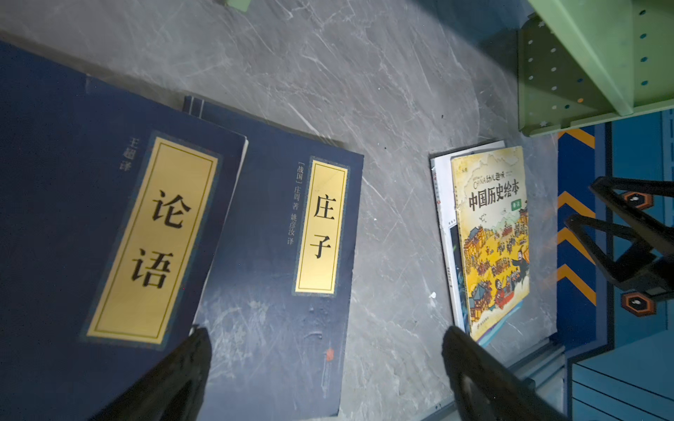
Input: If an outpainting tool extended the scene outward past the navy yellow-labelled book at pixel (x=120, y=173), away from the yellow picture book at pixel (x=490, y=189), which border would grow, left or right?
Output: Left
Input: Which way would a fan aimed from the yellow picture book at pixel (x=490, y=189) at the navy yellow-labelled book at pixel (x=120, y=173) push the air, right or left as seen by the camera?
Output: Left
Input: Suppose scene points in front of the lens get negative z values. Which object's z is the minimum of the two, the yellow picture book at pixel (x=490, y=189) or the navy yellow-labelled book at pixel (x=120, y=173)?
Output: The yellow picture book
